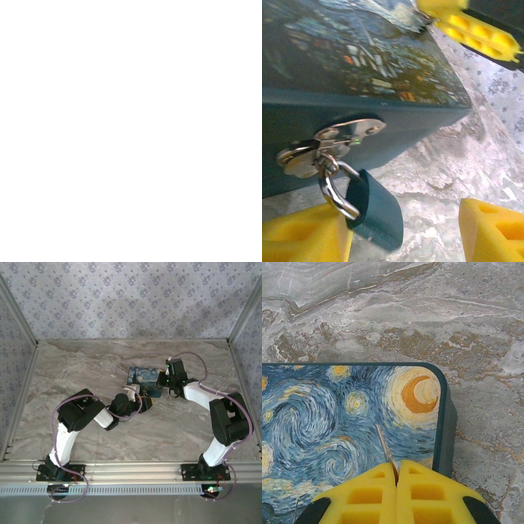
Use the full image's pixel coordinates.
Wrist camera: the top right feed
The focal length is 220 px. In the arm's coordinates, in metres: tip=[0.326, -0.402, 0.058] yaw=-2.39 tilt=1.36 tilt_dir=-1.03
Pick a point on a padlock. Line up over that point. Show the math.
Padlock: at (375, 211)
Spot straight below the gripper: (352, 237)
Offset right in the image ≈ -0.020 m (measured in the arm's xy plane; from this camera angle, the point appears right of the landing spot)
Offset up in the image ≈ -0.009 m (measured in the arm's xy plane; from this camera angle, the point appears above the landing spot)
Image right, in the arm's axes = (cos(yaw), sin(yaw)) = (cos(-2.39), sin(-2.39)) = (-0.731, -0.683)
Image up, in the arm's axes = (-sin(yaw), cos(yaw)) = (0.683, -0.731)
Move = offset right × image right + offset up × image up = -0.020 × (-0.731, -0.683) + (-0.009) × (0.683, -0.731) = (0.008, 0.020) m
New position = tip + move = (0.326, -0.402) + (0.008, 0.020) = (0.334, -0.382) m
Length of the move = √(0.008² + 0.020²) = 0.022 m
Lined up already (within 0.02 m)? 0.022 ≥ 0.02, so no
